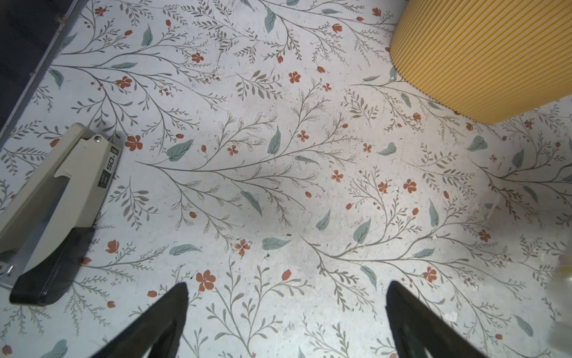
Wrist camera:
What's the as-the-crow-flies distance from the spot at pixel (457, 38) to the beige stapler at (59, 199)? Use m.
0.425 m.
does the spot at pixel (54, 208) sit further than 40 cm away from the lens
No.
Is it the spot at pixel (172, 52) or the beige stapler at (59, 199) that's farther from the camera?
The spot at pixel (172, 52).
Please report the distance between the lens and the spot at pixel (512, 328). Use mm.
224 mm.
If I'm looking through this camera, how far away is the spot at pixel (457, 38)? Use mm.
211 mm.
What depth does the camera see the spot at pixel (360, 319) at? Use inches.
8.3 in.
